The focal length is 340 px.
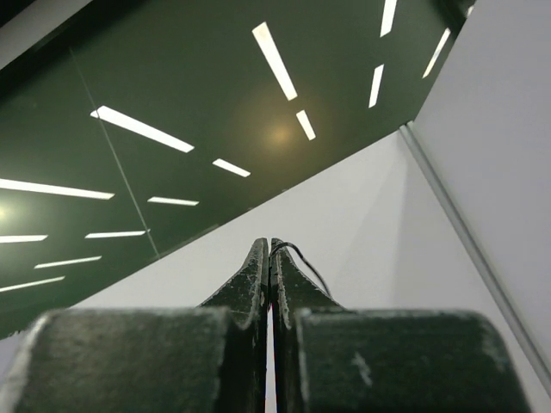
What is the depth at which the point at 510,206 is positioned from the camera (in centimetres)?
54.7

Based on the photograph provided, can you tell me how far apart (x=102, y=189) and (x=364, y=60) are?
0.885m

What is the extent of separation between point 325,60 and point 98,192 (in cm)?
80.3

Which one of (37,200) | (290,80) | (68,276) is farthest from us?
(68,276)

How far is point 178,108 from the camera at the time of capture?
1.000 meters

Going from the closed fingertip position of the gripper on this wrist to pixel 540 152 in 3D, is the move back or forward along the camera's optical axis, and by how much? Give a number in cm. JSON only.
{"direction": "forward", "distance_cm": 26.8}

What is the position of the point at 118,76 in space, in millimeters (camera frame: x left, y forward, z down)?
(469, 1006, -395)

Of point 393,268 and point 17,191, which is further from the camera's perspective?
point 17,191

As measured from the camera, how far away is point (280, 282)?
9.6 centimetres

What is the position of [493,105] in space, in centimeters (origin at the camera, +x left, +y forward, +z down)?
(-30.8, 46.7, -14.3)

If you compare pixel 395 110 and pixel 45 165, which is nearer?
pixel 395 110

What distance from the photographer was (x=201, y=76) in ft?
3.215

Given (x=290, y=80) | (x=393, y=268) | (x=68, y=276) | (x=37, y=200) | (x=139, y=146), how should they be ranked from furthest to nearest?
(x=68, y=276), (x=37, y=200), (x=139, y=146), (x=290, y=80), (x=393, y=268)

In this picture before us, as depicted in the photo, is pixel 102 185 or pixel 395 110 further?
pixel 102 185

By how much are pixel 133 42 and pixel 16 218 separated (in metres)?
0.714

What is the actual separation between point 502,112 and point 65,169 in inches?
45.62

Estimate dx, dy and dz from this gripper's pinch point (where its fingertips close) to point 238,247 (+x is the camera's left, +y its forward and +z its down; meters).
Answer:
(0.096, 0.774, 0.092)

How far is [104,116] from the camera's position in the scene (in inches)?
40.34

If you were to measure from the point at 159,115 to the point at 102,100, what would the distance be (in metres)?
0.190

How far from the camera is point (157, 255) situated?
110.5 centimetres

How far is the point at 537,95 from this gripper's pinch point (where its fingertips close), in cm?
40.5

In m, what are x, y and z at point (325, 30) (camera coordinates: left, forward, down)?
(-0.145, 0.933, -0.493)

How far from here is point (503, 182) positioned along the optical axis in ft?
1.761

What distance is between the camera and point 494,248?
2.242 ft

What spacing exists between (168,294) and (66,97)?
68.6 centimetres

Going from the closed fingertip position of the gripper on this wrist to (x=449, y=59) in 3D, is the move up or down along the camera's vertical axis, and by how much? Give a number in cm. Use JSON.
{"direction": "up", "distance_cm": 25.2}

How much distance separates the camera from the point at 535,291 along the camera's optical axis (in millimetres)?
589
